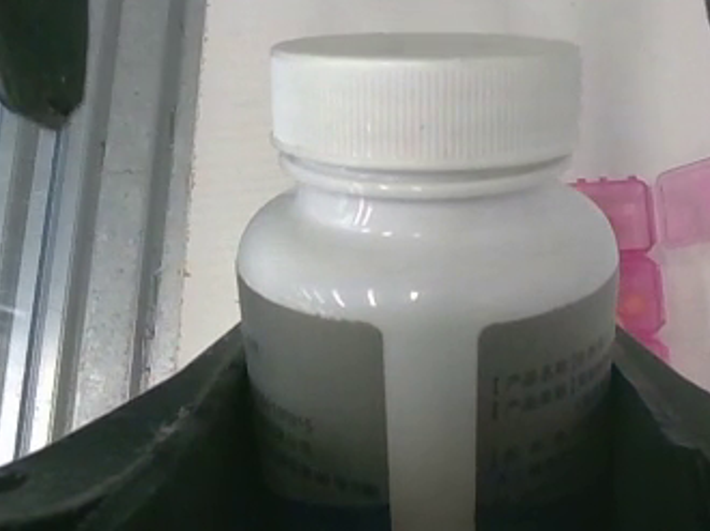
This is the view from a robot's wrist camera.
(1) Can you tell me the distance from the gripper's fingers to the white bottle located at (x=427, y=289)?
Solution: About 5.9 centimeters.
